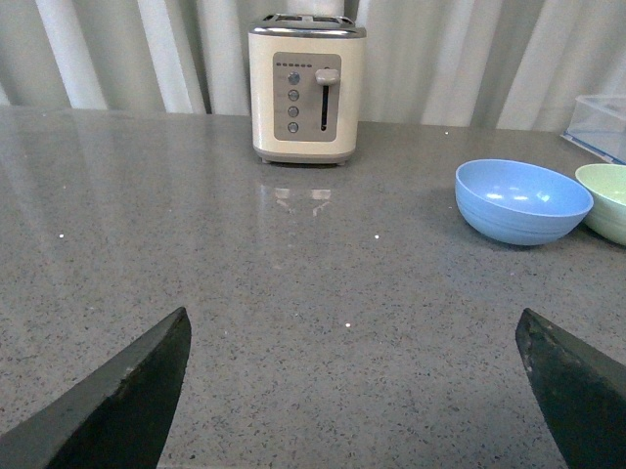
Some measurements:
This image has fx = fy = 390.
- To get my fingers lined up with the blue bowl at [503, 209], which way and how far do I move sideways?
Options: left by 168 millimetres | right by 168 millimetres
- right by 168 millimetres
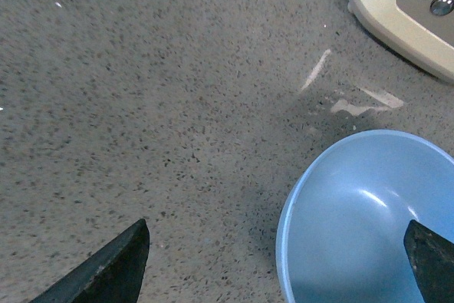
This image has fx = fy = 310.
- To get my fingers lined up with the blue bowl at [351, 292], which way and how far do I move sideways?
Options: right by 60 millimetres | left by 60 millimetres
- right by 60 millimetres
